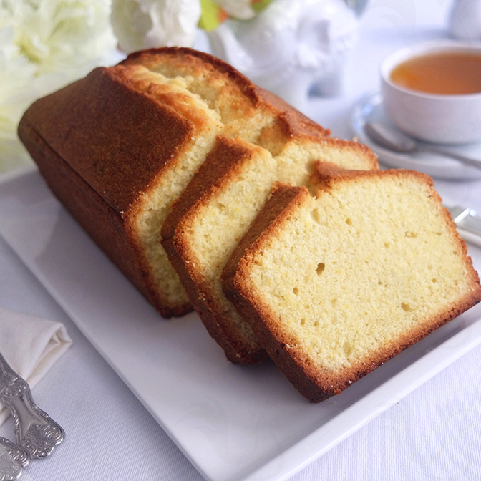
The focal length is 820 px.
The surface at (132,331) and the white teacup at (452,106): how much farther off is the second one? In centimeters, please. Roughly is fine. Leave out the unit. 9
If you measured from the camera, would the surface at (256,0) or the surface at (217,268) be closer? surface at (217,268)
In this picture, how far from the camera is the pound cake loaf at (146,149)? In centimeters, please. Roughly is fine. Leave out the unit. 40
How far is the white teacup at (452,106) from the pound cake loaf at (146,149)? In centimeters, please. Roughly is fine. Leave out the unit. 20
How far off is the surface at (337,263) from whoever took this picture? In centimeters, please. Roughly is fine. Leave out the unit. 38
